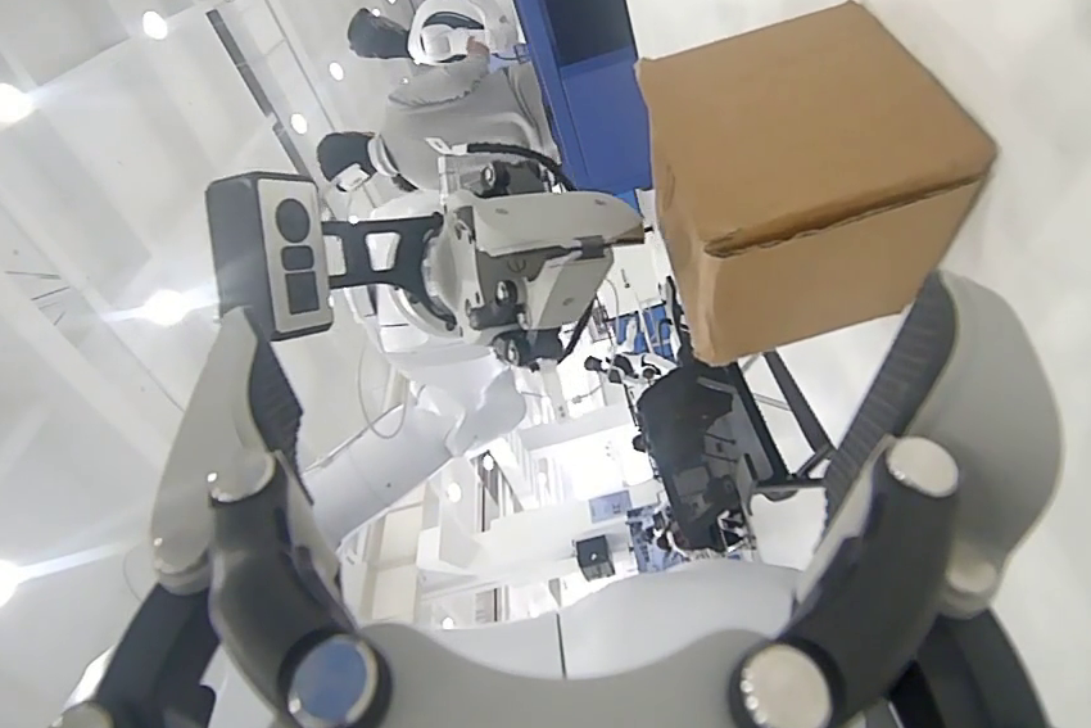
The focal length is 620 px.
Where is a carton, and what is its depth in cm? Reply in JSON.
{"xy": [819, 171], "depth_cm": 16.9}
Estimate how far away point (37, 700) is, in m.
3.272
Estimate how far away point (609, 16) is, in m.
1.118
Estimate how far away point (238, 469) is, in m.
0.087
